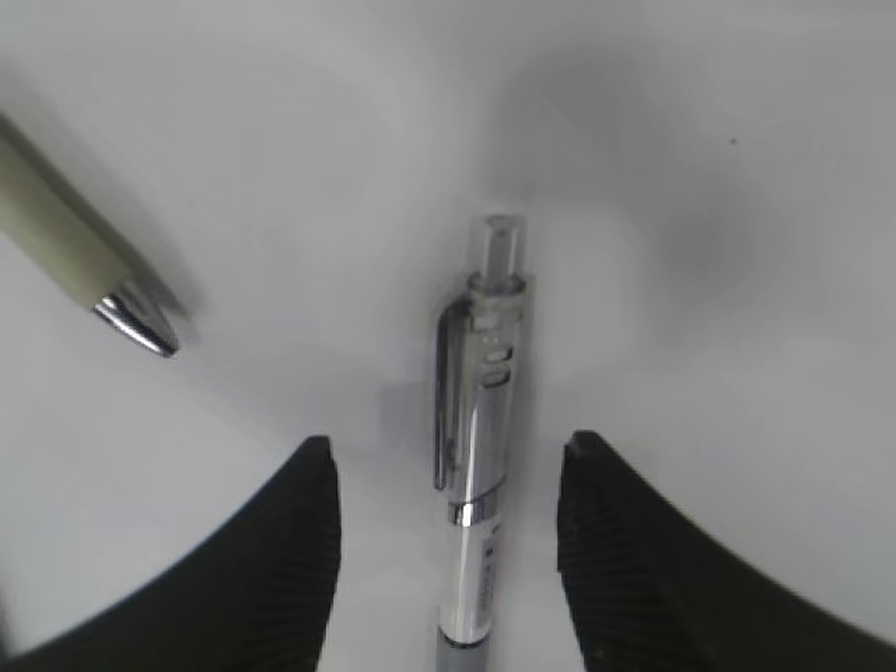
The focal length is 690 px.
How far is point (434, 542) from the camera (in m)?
0.16
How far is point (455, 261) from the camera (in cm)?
13.2
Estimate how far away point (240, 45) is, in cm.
12.0
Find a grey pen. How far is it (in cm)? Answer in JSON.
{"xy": [476, 419], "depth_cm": 13.5}
